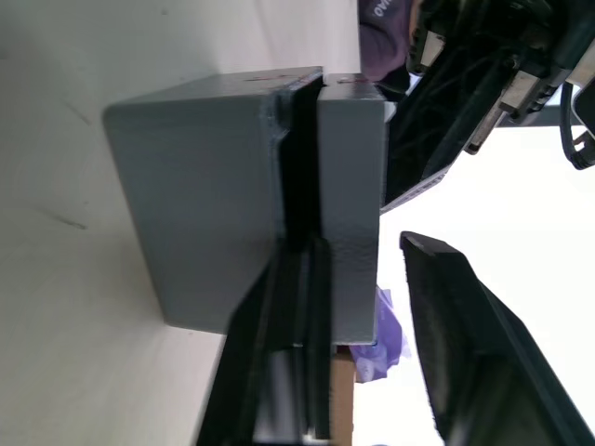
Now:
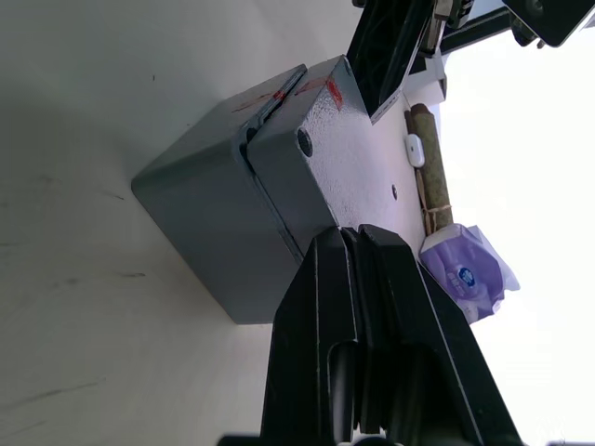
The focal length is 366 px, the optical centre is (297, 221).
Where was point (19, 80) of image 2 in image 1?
out of view
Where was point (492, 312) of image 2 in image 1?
[385, 375]
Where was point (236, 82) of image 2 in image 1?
[236, 63]
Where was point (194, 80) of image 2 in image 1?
[200, 38]
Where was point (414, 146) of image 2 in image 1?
hidden
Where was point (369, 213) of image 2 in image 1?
hidden
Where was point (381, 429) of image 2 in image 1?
out of view
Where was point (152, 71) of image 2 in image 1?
out of view
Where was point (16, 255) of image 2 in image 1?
out of view
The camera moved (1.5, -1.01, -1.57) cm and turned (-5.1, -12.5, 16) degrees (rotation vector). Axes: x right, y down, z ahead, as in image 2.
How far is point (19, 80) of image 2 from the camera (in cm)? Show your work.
In image 1: out of view, so can't triangulate
Estimated depth ≈ 7.7 cm
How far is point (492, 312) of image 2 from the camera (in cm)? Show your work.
In image 1: (385, 375)
Lens distortion: small
With the camera's turn undone = (385, 375) rotated by (5.1, 12.5, -16) degrees = (509, 307)
Shift in x = 509 - 492 = 17 px
Pixels from centre = 509 - 297 = 212 px
Depth = (focal length * move right - pixels from centre * move ahead) / shift = (366 * 1.5 - 212 * (-1.57)) / 17 = (549 - (-332.84)) / 17 = 881.84 / 17 = 51.9 cm
